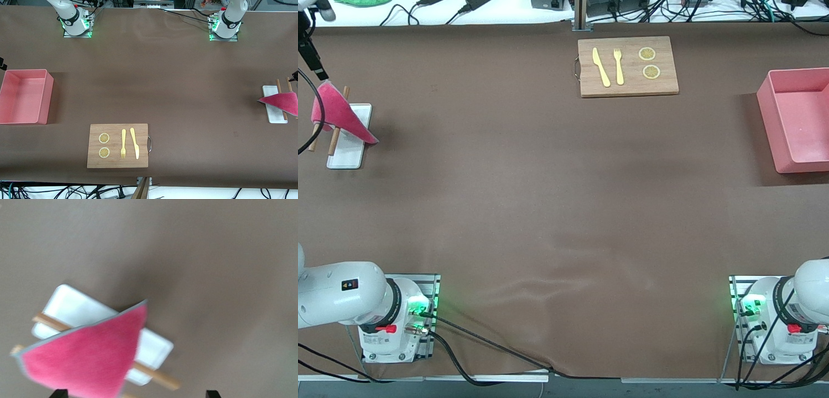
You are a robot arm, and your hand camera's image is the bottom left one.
Q1. How far forward must the end effector still travel before its fingertips draw level with the cloth seen at (84,361)?
A1. About 5.6 inches

Q2. Which way is the cloth seen at (84,361) from the fingertips, left or right, and how far?
A2. 3.1 inches left

